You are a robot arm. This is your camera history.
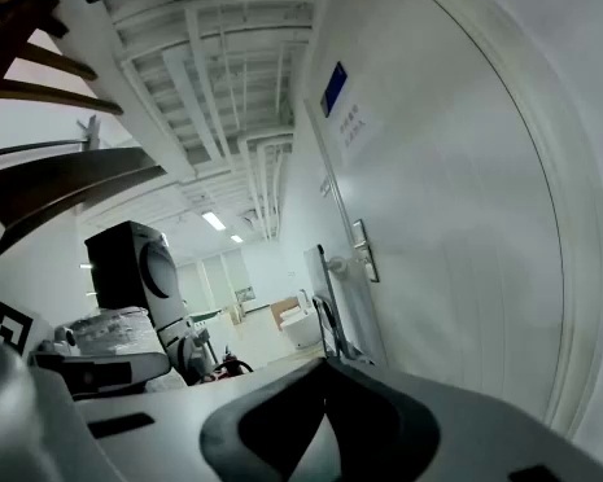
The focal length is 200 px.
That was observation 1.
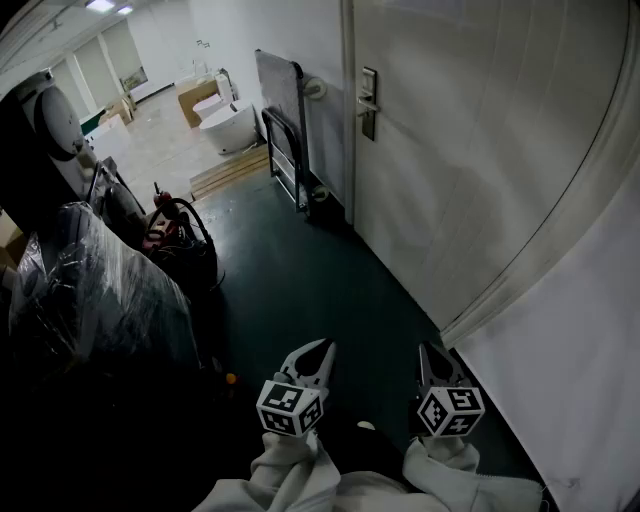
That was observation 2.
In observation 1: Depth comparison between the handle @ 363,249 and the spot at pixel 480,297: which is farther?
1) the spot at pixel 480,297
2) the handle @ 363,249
2

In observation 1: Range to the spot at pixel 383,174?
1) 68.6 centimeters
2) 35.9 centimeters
1

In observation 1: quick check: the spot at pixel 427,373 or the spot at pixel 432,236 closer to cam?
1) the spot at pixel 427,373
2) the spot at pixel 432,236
2

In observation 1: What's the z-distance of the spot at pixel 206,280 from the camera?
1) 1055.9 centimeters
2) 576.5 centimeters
2

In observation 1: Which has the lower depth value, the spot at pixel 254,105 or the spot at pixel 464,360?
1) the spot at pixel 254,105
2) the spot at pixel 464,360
2

